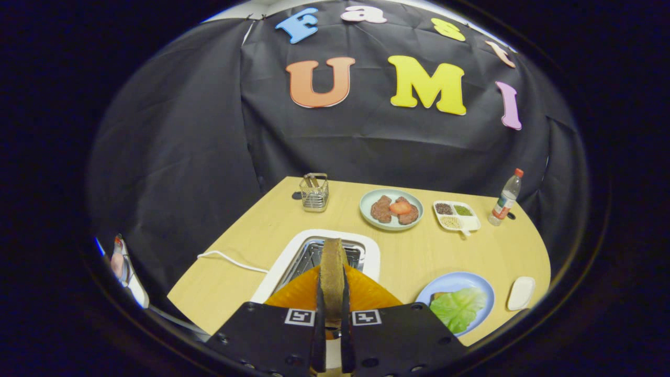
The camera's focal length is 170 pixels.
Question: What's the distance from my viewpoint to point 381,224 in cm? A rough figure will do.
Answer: 43 cm or so.

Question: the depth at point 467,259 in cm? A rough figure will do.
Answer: It's roughly 30 cm from the lens.

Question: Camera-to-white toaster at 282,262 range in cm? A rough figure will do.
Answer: The camera is 17 cm from the white toaster at 282,262.

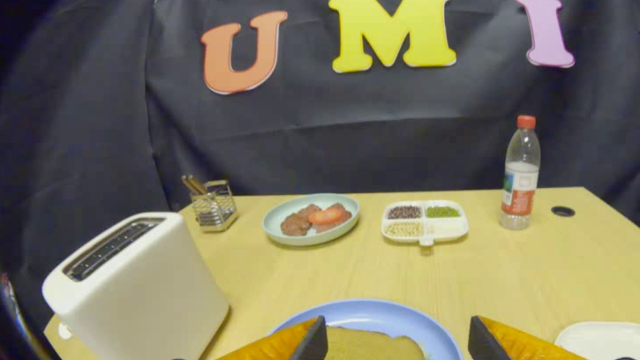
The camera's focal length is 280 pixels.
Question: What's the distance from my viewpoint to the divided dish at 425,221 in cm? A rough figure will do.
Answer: 49 cm or so.

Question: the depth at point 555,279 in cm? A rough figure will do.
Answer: It's roughly 26 cm from the lens.

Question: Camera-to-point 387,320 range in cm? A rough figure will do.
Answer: The camera is 27 cm from point 387,320.

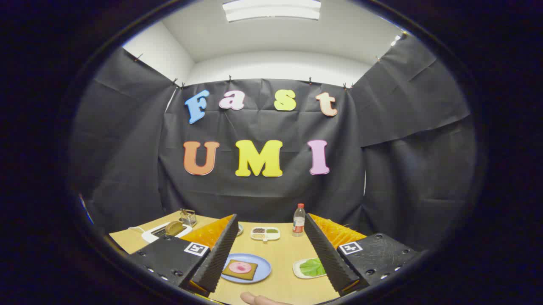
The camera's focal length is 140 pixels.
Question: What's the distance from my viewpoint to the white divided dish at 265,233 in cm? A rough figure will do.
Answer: 63 cm or so.

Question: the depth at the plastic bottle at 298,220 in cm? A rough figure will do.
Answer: It's roughly 62 cm from the lens.

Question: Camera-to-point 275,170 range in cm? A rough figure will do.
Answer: The camera is 101 cm from point 275,170.

